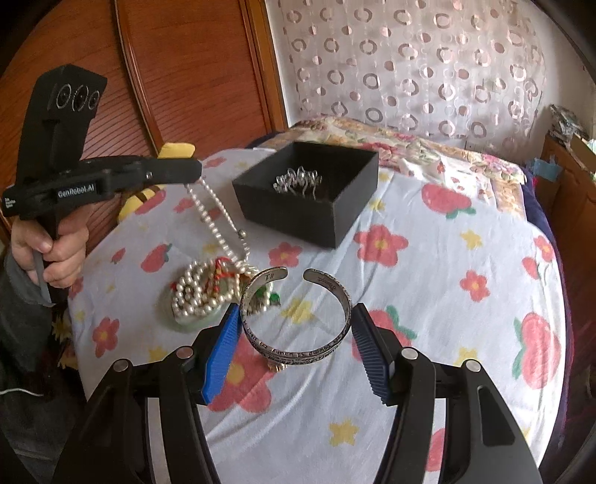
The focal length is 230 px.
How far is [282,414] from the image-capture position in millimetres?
130

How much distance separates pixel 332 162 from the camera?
28.5 cm

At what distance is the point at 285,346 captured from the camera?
0.546 ft

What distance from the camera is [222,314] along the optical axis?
0.629 ft

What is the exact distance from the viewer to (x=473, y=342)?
0.134 metres

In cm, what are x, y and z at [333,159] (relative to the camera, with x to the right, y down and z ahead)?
(4.8, -12.0, 28.1)

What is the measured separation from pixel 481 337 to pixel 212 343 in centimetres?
19.7

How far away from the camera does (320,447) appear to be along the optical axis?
109mm

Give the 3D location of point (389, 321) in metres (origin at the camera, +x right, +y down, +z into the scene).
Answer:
(0.073, 0.056, 0.166)

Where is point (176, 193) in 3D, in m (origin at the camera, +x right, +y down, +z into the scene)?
(-0.228, -0.110, 0.381)

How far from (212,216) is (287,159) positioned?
0.429 feet

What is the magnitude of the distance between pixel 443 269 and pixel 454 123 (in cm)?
189.9

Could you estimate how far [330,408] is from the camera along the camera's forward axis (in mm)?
129

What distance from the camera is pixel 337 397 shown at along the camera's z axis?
133 millimetres

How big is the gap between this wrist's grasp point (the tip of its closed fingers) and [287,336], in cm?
5.3

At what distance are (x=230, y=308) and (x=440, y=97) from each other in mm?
2025

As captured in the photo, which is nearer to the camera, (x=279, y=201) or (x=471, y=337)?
(x=471, y=337)

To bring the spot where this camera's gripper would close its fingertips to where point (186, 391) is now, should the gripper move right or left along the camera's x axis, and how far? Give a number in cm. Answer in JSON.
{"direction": "left", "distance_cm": 3.6}

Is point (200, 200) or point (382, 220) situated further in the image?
point (200, 200)

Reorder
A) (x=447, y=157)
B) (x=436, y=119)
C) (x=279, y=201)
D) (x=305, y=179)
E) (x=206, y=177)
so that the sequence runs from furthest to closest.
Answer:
(x=436, y=119), (x=447, y=157), (x=206, y=177), (x=305, y=179), (x=279, y=201)

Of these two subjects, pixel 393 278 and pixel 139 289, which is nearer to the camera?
pixel 393 278

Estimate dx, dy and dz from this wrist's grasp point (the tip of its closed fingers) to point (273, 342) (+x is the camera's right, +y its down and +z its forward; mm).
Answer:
(-19, 35, 40)

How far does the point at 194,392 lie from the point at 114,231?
1.406ft

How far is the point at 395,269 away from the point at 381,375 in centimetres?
14.5

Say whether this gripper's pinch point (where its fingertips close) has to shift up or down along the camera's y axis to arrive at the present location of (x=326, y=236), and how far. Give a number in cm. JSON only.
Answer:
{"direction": "up", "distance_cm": 5.0}

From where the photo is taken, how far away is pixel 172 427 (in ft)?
0.131

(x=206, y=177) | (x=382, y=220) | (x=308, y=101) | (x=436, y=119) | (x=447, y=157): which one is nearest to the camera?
(x=382, y=220)
